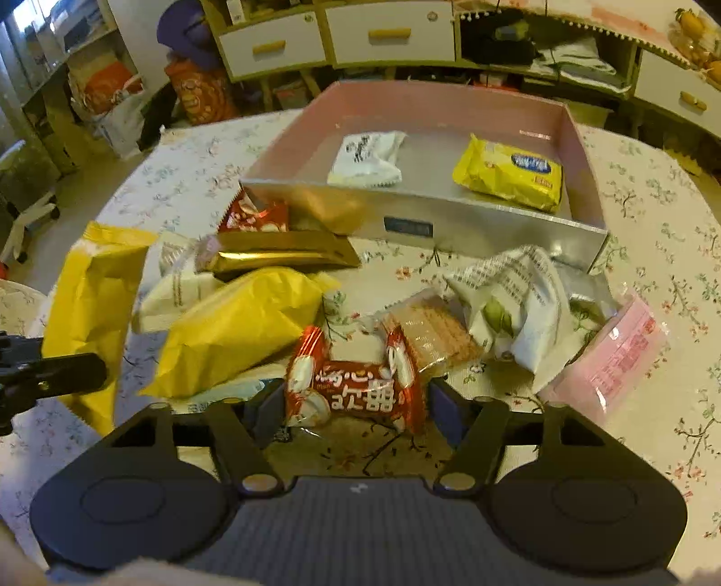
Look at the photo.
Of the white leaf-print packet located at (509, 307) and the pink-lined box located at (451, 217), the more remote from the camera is the pink-lined box.
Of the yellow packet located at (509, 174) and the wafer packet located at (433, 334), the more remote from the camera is the yellow packet.
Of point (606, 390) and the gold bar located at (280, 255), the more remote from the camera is the gold bar located at (280, 255).
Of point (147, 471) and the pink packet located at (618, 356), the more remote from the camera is the pink packet located at (618, 356).
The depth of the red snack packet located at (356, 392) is 5 in.
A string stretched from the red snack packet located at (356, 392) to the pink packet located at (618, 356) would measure 5 in.
